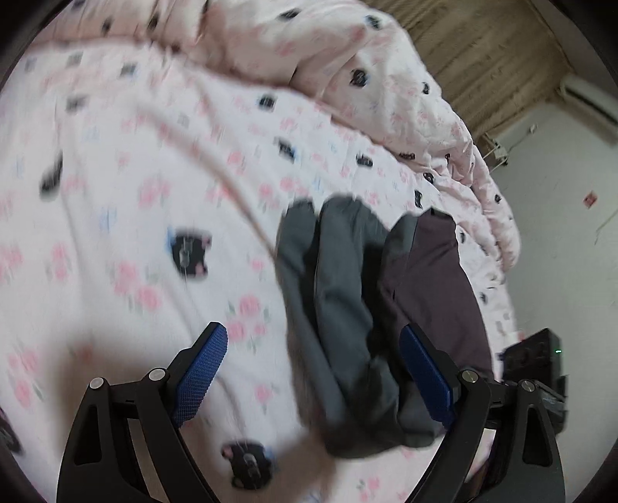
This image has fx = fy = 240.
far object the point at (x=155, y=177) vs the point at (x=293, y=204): the point at (x=293, y=204)
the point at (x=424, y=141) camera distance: 33.6 centimeters
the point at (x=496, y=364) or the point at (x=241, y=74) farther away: the point at (x=496, y=364)
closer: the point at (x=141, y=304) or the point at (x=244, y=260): the point at (x=141, y=304)
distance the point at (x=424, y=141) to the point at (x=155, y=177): 39.6 centimeters
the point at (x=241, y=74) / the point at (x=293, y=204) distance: 26.8 centimeters
